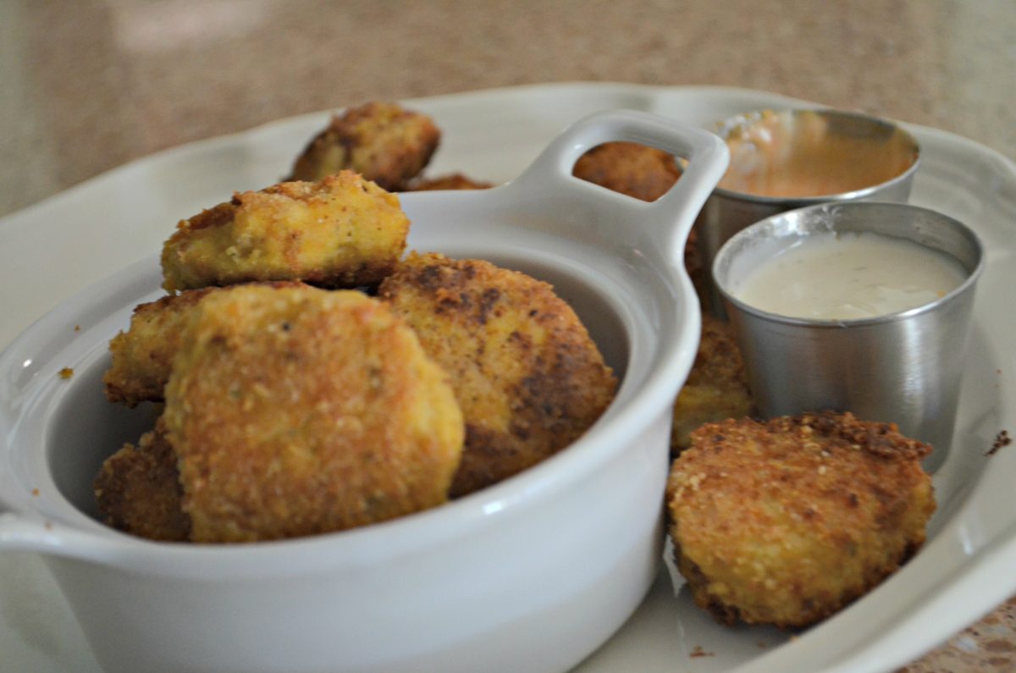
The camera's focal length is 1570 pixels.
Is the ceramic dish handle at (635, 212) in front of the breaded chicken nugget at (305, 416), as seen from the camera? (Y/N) N
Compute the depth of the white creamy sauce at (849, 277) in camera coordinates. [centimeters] About 34.0 cm from the camera.
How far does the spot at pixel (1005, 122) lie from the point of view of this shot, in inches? About 19.6 in.
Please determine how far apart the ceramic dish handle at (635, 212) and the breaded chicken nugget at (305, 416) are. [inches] roughly 3.4 in
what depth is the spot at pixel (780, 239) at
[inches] 13.8 in, roughly.
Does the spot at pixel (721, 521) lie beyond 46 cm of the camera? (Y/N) N
